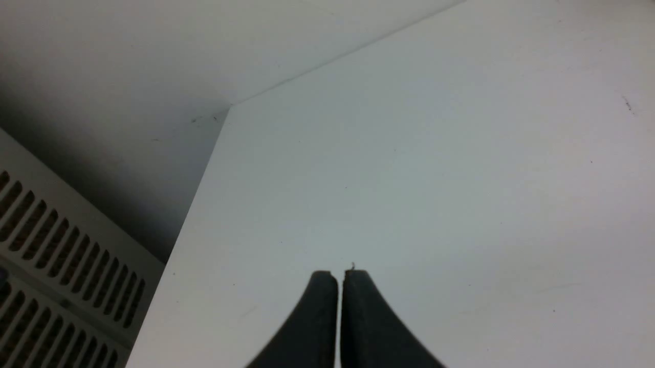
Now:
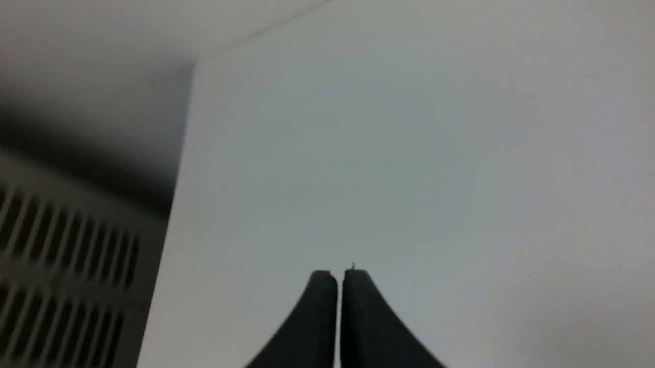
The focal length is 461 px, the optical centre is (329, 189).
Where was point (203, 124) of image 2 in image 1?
[226, 148]
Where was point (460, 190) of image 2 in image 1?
[425, 158]
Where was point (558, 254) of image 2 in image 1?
[494, 185]
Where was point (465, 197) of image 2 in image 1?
[428, 162]
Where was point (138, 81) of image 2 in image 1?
[176, 128]
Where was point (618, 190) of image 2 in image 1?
[537, 143]
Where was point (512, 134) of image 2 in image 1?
[464, 122]
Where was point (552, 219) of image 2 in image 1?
[491, 166]
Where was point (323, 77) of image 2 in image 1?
[326, 108]
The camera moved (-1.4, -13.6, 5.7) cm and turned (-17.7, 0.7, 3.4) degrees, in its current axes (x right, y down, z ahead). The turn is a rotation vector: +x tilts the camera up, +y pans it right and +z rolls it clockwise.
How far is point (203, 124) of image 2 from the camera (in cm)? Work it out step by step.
Match in image 1: (226, 148)
Lens distortion: small
Corrected for the turn = (226, 148) rotated by (17.7, -0.7, -3.4) degrees = (205, 2)
Shift in y = 2 − 124 = -122 px
Pixels from centre = 2 − 189 = -187 px
Depth = (focal length × move down − pixels from centre × move ahead) / shift = (461 × (-13.6) − (-187) × 5.7) / (-122) = (-6269.6 − (-1065.9)) / (-122) = -5203.7 / (-122) = 42.7 cm
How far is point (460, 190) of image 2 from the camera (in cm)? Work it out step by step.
Match in image 1: (425, 158)
Lens distortion: small
Corrected for the turn = (425, 158) rotated by (17.7, -0.7, -3.4) degrees = (419, 1)
Shift in y = 1 − 190 = -189 px
Pixels from centre = 1 − 189 = -188 px
Depth = (focal length × move down − pixels from centre × move ahead) / shift = (461 × (-13.6) − (-188) × 5.7) / (-189) = (-6269.6 − (-1071.6)) / (-189) = -5198 / (-189) = 27.5 cm
